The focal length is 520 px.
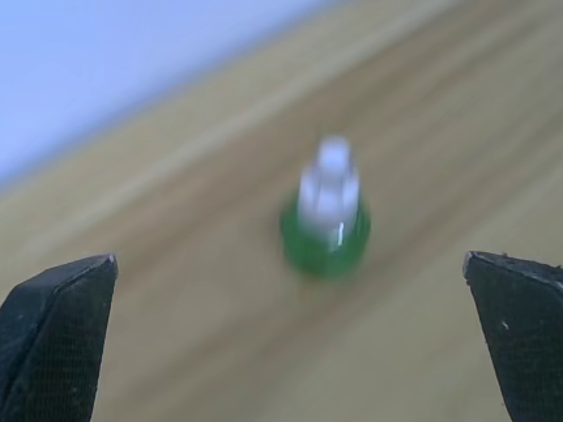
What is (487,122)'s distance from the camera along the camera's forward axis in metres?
0.32

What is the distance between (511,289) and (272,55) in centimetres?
31.8

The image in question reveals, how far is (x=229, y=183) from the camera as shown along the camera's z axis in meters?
0.31

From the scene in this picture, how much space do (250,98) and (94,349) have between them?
0.29 m

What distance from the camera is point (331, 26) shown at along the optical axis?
0.39m

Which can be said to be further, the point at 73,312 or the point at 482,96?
the point at 482,96

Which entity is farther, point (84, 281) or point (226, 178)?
point (226, 178)

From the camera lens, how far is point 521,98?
0.33 metres

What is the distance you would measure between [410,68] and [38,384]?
334 mm

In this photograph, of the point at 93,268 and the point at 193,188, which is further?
the point at 193,188

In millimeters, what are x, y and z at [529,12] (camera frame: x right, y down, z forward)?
(171, -137, 371)

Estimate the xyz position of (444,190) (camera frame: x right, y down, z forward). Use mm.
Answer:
(91, -12, 297)

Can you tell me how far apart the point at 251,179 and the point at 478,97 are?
0.15 m

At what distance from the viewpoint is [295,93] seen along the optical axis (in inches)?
13.85

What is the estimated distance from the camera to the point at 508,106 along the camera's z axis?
326 mm

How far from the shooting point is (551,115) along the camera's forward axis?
12.60 inches

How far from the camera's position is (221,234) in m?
0.29

